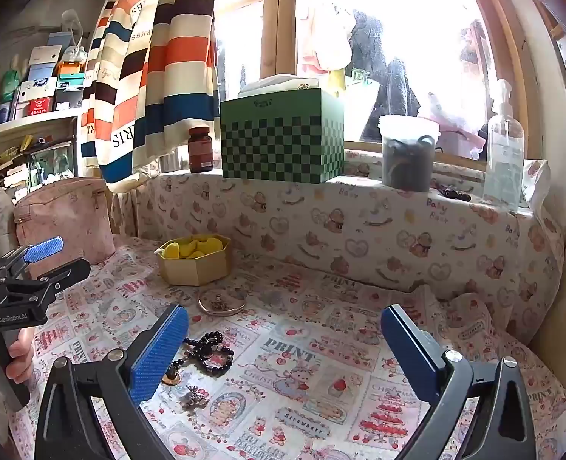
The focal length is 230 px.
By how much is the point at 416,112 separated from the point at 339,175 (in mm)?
454

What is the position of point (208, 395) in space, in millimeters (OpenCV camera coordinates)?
(-64, 139, 152)

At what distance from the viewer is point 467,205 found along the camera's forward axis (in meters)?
0.238

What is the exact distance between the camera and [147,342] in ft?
0.229

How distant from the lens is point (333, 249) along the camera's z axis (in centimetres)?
35.4

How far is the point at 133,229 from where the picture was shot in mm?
638

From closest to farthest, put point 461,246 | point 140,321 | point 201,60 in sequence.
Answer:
point 140,321, point 461,246, point 201,60

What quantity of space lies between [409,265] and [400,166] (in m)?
0.143

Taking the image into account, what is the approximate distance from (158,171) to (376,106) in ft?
2.435

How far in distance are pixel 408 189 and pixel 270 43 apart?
491 millimetres

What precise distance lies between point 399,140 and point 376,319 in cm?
24.0

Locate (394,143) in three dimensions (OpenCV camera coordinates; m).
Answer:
(0.156, -0.124, 0.284)

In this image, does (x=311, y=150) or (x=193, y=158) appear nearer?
(x=311, y=150)

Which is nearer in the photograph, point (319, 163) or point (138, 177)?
point (319, 163)

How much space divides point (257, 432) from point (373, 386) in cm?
10.9

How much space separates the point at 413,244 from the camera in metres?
0.289

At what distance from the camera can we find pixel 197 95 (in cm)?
41.1

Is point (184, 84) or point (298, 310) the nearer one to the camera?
point (298, 310)

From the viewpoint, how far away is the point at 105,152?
0.528 m

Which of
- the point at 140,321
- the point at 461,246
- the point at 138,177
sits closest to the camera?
the point at 140,321

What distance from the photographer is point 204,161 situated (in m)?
0.475

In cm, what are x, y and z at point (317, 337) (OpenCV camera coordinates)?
(3.7, 11.4, 22.6)

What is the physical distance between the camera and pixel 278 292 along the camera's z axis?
1.005 ft
